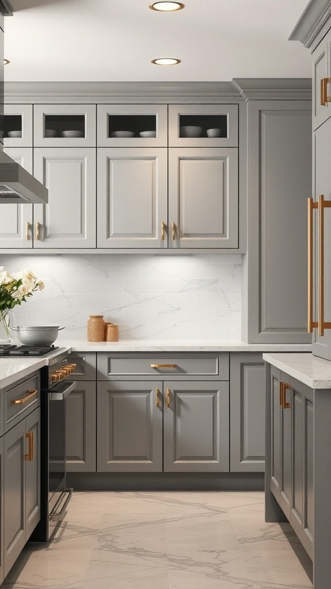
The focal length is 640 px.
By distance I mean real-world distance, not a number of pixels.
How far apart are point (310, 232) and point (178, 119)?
192cm

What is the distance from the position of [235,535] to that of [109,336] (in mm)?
1713

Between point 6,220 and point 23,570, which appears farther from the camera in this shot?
point 6,220

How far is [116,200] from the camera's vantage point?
4.36 m

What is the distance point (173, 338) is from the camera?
475 centimetres

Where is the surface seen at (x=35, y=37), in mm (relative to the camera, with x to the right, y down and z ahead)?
(-702, -1389, 3445)

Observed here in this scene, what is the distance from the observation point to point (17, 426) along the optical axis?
8.82 feet

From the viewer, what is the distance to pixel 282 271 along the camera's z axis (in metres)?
4.29

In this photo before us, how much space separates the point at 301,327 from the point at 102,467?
161cm

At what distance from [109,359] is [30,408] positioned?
1239mm

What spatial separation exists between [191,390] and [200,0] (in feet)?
7.60

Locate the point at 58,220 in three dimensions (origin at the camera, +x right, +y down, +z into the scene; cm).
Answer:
(-73, -51, 436)

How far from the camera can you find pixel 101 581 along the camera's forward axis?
2779 mm

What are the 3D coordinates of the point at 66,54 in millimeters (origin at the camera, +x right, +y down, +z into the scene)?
(-580, -1399, 3721)

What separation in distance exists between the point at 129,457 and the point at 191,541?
99 centimetres

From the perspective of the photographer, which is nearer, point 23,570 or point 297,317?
point 23,570

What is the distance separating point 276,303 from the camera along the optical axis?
430 centimetres

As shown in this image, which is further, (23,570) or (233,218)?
(233,218)

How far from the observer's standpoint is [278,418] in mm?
3252

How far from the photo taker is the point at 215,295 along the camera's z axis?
476 centimetres

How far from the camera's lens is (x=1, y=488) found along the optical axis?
2.38 metres
